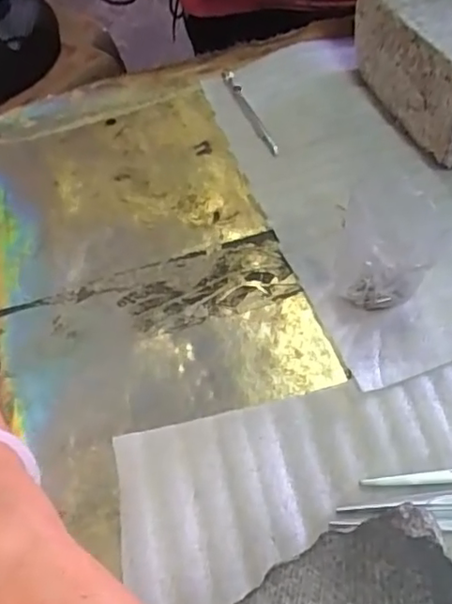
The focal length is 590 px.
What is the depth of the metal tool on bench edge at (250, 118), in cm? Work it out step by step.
Edge pixels: (224, 71), (275, 156)
Actual size ≈ 7.6 cm
Apparent size = √((275 − 224)² + (156 − 71)²) = 99 px
Depth = focal length × actual size ÷ apparent size = 590 × 7.6 ÷ 99 = 45.3 cm
